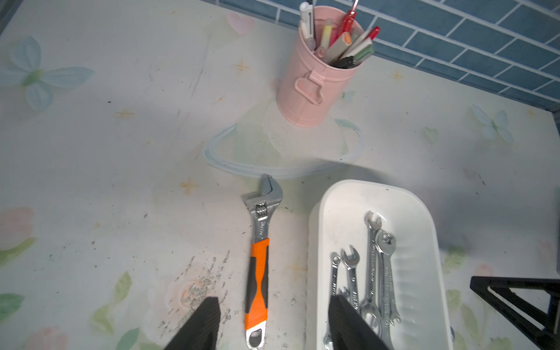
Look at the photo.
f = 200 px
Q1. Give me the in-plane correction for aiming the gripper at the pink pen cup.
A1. right 5.1 cm, up 8.2 cm

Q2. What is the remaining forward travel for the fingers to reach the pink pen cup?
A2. approximately 21.9 cm

